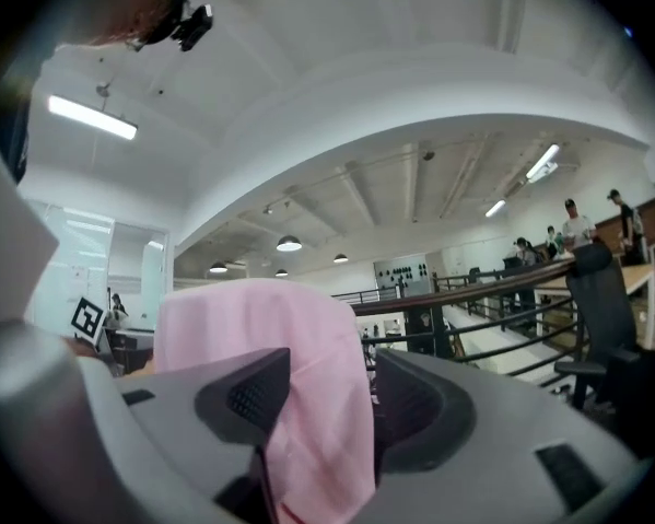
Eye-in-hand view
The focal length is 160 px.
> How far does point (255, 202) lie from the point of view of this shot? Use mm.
1766 mm or so.
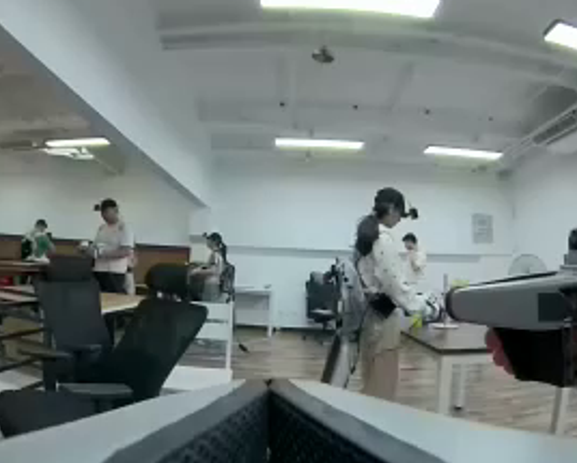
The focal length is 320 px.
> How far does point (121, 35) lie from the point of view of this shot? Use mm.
2399 mm or so.
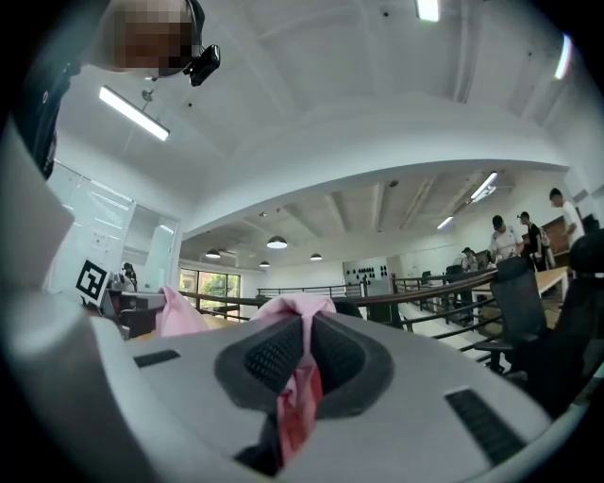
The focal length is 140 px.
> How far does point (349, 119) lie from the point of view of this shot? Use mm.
1733 mm or so.
